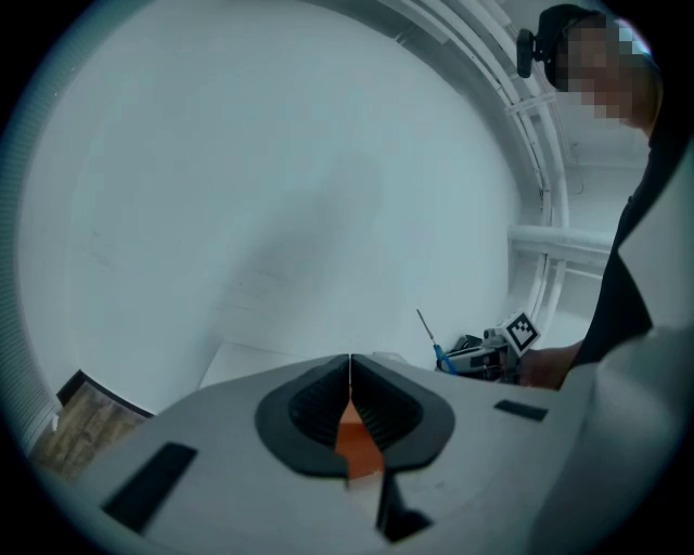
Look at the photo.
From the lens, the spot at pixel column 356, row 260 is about 61 cm away.
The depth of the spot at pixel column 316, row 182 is 50 cm.
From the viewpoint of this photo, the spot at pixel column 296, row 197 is 49 cm away.
